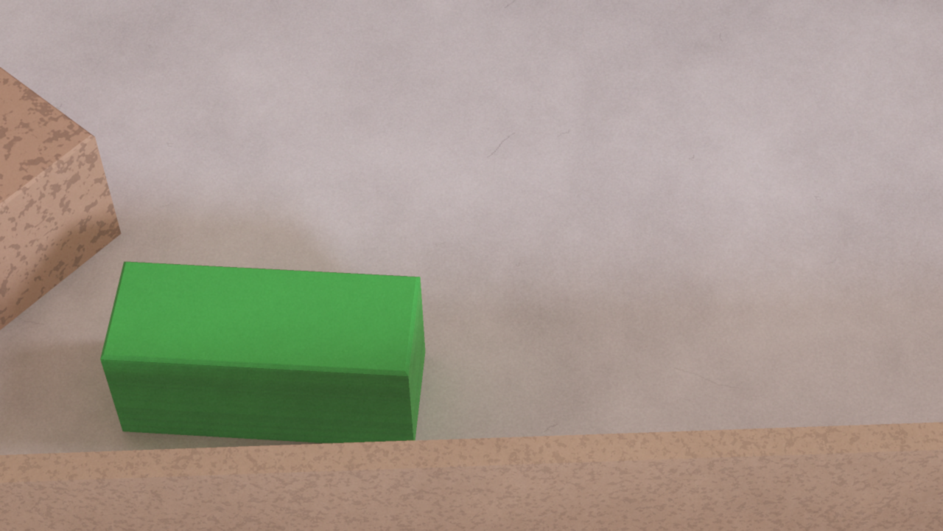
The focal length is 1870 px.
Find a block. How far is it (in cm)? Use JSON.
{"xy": [265, 353], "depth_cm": 50.4}
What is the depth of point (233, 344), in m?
0.51
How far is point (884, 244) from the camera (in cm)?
57.1
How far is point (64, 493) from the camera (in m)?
0.44
